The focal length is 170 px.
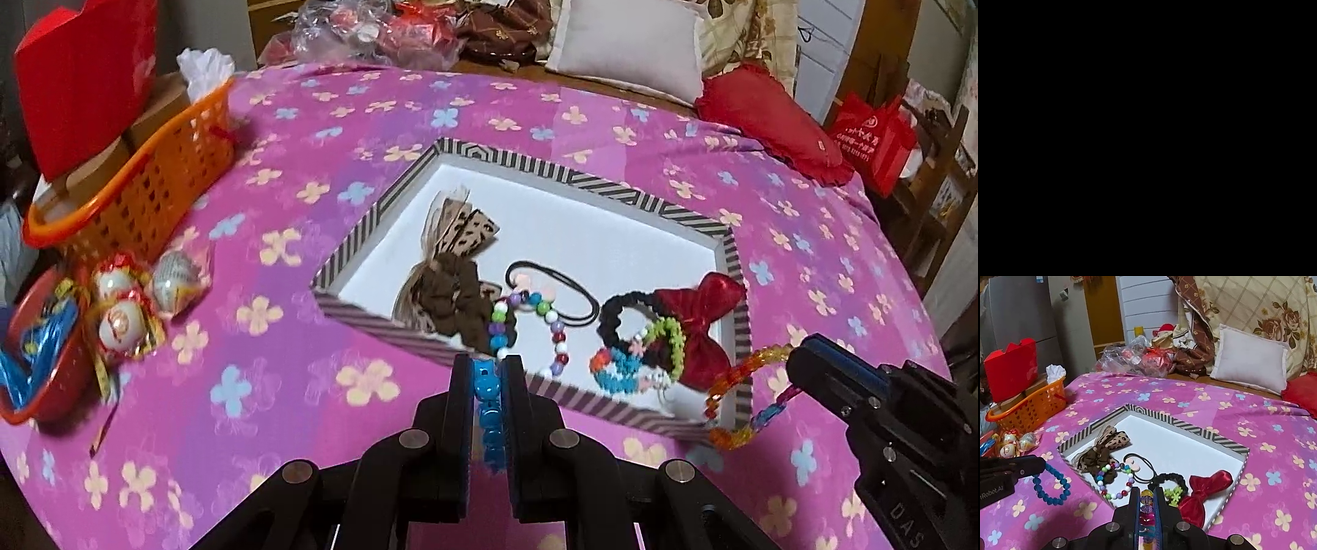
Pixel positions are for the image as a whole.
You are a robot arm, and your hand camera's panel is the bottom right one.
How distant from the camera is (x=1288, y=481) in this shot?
0.24 meters

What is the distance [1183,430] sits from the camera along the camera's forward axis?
381 millimetres

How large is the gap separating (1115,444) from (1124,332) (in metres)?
1.16

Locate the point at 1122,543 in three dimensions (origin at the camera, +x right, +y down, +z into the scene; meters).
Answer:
(-0.012, 0.057, 0.061)

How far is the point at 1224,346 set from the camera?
0.86 metres

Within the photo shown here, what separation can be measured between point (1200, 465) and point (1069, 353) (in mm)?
1736

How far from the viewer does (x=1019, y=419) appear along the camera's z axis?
1.437ft

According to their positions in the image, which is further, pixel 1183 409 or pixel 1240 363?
pixel 1240 363

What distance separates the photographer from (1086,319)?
1330 millimetres

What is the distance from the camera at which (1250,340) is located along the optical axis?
794 mm

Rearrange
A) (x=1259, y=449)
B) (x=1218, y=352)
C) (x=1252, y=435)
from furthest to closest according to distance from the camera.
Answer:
(x=1218, y=352)
(x=1252, y=435)
(x=1259, y=449)

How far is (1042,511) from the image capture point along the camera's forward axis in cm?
23.4

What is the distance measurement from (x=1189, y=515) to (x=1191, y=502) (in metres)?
0.02

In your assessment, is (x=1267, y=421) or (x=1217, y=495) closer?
(x=1217, y=495)

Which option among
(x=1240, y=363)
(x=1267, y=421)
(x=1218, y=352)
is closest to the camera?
(x=1267, y=421)

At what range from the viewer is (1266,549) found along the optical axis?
0.474 feet

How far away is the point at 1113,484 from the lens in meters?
0.28

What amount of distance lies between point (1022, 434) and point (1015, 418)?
6.5cm

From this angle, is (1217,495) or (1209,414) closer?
(1217,495)

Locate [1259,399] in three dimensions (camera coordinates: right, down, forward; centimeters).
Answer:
(39.4, -6.9, 53.6)

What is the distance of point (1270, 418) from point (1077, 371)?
1.72 meters

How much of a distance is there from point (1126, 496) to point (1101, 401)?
412mm

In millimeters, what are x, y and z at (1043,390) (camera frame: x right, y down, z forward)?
(-347, -91, 505)
